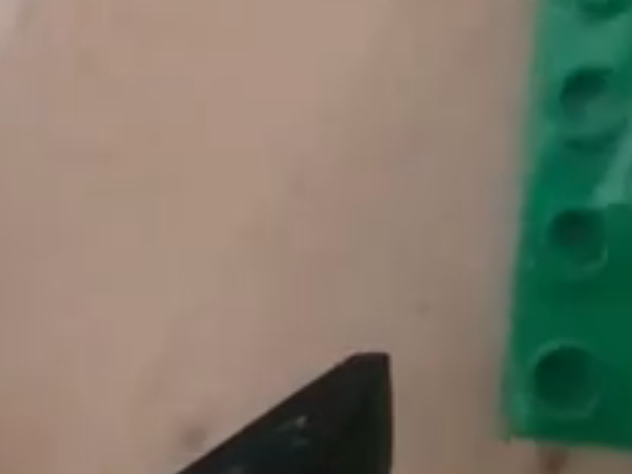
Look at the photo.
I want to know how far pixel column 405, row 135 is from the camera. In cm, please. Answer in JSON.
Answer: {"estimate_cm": 13.5}
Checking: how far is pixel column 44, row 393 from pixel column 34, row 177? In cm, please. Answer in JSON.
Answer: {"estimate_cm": 3.1}
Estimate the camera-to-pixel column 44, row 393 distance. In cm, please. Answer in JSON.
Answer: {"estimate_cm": 14.8}
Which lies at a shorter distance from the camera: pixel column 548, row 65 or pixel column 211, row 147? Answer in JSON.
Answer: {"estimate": "pixel column 548, row 65"}
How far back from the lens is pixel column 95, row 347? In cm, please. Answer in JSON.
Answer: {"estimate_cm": 14.6}
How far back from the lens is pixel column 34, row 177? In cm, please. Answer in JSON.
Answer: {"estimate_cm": 15.1}
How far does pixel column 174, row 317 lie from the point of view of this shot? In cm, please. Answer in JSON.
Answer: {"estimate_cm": 14.3}
